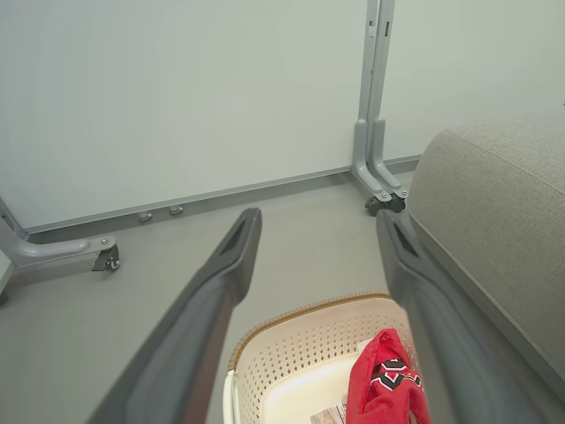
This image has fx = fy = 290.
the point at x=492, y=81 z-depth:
0.896 m
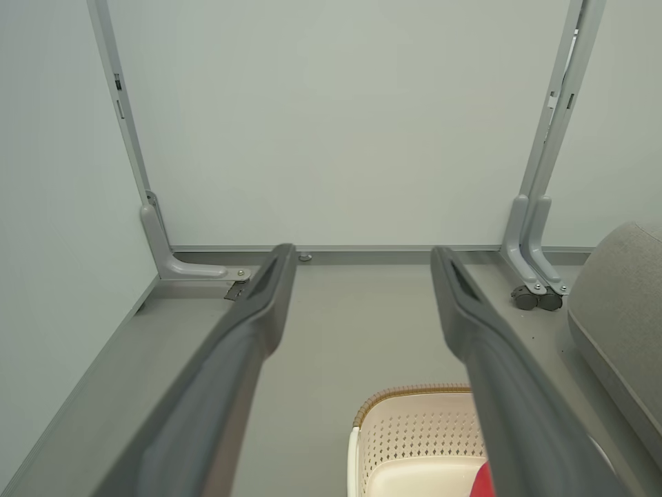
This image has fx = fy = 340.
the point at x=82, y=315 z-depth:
0.570 m
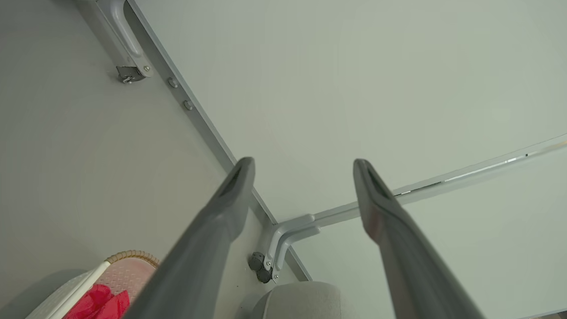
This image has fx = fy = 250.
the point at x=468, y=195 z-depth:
0.853 m
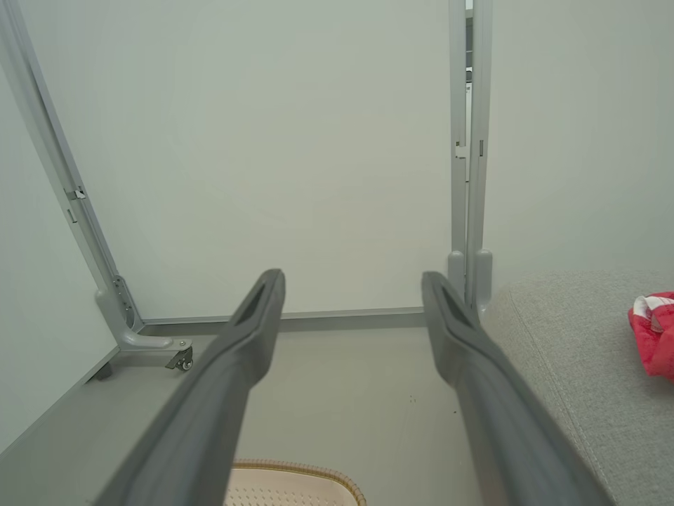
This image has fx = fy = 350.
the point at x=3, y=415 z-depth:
0.648 m
